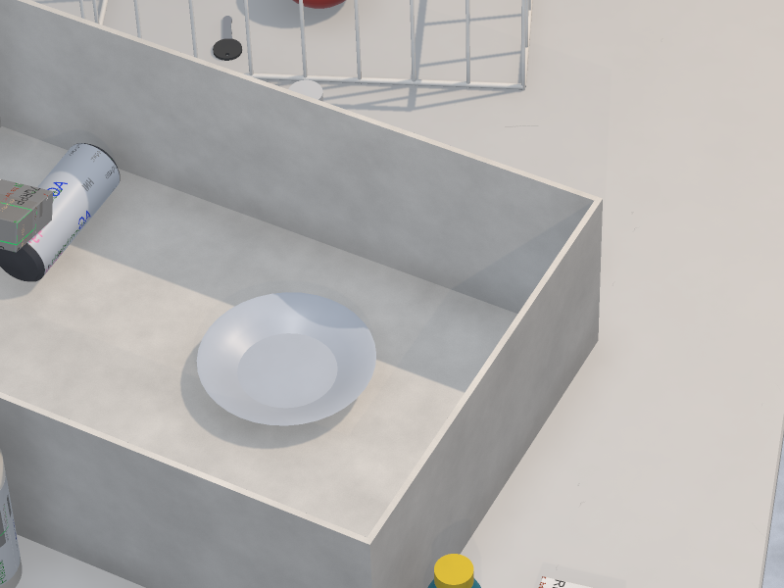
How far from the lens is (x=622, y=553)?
255.0 cm

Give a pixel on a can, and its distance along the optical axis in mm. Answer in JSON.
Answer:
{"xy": [71, 210], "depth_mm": 2764}

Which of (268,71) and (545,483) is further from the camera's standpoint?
(268,71)

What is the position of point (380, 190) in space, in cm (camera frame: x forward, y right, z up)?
(270.4, -1.0, 8.7)

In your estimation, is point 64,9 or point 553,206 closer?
point 553,206

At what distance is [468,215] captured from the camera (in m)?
2.670

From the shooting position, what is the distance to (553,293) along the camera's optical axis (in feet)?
8.357

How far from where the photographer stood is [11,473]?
2520mm

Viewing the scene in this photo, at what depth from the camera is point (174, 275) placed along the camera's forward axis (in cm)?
276.8

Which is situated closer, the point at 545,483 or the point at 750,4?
the point at 545,483

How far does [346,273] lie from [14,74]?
13.92 inches

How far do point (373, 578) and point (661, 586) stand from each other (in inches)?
10.65

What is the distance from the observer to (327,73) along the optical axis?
2.944 meters

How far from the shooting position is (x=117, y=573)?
2.545 m

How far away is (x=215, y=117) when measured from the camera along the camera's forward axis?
2745 mm

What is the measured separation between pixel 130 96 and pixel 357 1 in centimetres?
22.9

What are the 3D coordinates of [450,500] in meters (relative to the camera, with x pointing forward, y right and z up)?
(2.483, 0.045, -0.160)

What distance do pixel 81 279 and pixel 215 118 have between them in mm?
182
